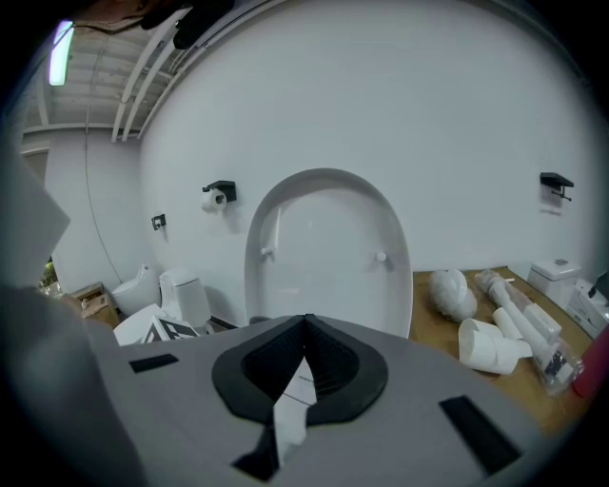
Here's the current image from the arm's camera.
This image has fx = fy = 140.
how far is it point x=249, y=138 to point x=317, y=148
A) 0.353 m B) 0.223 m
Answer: A) 0.353 m
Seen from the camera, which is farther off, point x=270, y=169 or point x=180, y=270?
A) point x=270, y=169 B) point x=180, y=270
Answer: B) point x=180, y=270
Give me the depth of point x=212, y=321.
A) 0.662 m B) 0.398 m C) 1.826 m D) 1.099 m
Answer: D) 1.099 m
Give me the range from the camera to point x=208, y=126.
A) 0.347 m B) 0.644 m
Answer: B) 0.644 m
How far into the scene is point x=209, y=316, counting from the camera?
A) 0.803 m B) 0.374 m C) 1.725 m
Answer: A) 0.803 m
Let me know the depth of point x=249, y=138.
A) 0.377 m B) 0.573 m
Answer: B) 0.573 m
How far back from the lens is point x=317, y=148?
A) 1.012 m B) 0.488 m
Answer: B) 0.488 m
